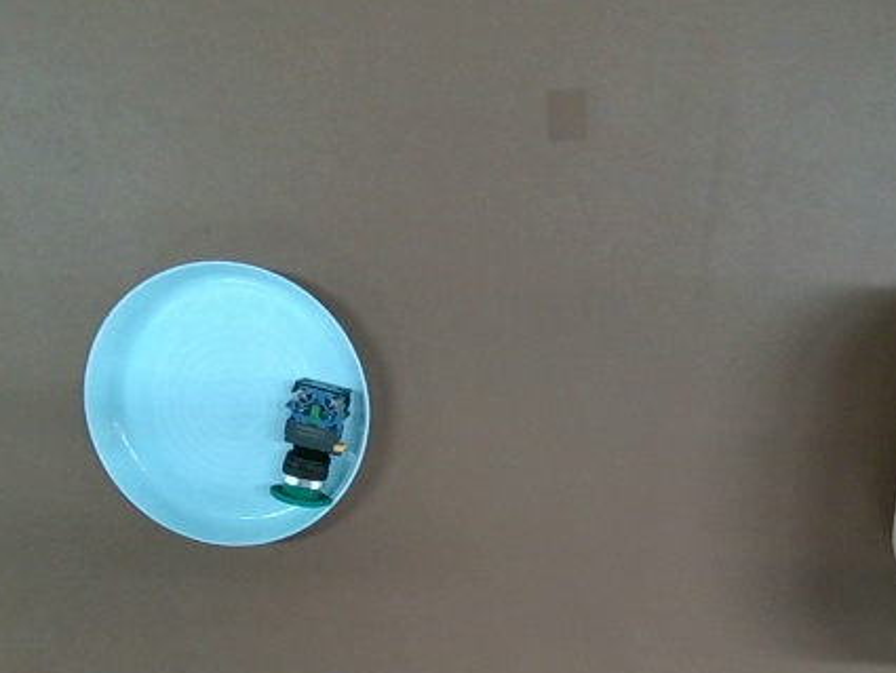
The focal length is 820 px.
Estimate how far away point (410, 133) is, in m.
0.500
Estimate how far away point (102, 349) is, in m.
0.521
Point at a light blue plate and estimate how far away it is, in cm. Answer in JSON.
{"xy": [201, 355], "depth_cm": 53.2}
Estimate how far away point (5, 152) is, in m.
0.509
